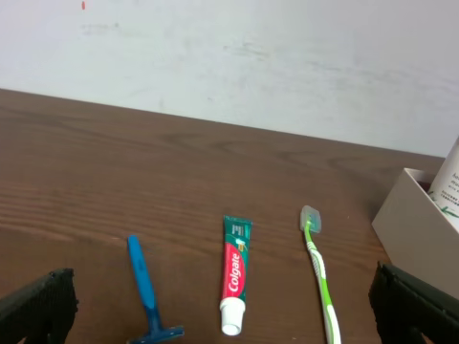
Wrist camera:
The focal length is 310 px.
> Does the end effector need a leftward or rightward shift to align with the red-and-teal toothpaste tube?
right
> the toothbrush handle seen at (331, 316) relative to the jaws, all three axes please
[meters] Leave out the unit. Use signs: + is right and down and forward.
(0.101, 0.163, 0.119)
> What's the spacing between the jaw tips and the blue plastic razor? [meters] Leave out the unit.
0.181
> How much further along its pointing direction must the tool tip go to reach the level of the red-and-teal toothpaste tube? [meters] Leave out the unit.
0.222
